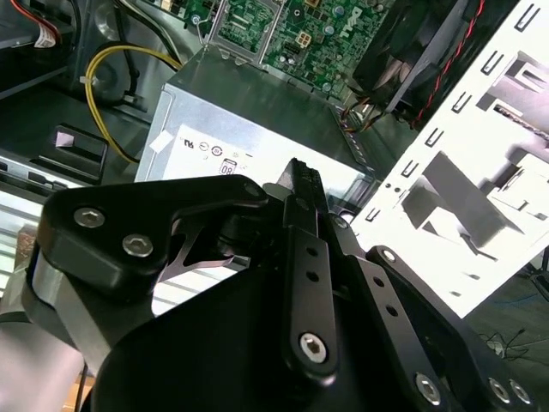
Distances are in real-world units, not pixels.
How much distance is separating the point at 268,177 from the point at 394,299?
0.469 ft

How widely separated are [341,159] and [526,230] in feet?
1.234

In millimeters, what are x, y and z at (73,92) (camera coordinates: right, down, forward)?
(-195, -108, 326)

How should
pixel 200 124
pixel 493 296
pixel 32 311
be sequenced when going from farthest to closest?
pixel 493 296 → pixel 200 124 → pixel 32 311

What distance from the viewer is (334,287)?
0.326ft

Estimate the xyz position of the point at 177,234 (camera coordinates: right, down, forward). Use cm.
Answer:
(-2.6, 0.8, 9.3)

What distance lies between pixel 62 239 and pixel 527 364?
2.793 meters

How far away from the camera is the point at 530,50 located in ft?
1.015

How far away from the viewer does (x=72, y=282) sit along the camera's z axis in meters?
0.070

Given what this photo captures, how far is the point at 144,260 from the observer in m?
0.071

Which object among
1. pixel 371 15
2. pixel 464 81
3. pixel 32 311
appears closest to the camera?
pixel 32 311

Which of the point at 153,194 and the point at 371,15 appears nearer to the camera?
the point at 153,194

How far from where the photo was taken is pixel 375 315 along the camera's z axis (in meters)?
0.078

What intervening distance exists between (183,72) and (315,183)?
12.5cm

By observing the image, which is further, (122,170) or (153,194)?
(122,170)

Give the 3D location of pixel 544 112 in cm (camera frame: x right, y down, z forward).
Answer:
(28.3, -9.5, 35.1)

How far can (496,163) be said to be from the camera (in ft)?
1.259

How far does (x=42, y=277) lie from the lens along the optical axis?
75 millimetres

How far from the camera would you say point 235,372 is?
0.062 metres

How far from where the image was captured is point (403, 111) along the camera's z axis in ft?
0.651

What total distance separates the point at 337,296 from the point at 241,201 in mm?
40

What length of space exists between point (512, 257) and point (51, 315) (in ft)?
1.829

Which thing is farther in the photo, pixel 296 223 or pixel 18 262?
pixel 18 262
